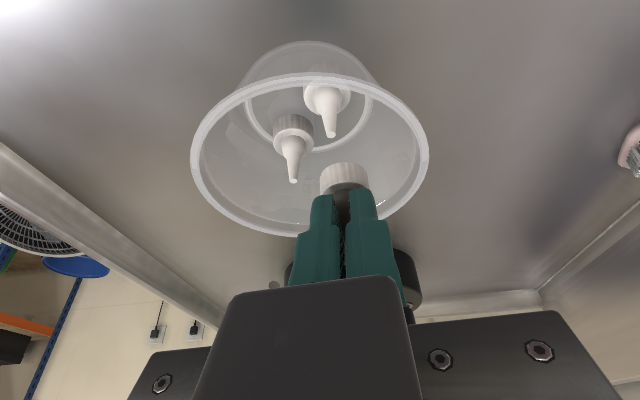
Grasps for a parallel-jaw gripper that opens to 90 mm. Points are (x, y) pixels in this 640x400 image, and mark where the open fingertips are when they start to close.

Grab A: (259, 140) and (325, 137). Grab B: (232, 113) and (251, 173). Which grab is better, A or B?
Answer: A

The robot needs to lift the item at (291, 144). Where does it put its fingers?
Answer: [[255, 142], [329, 141]]

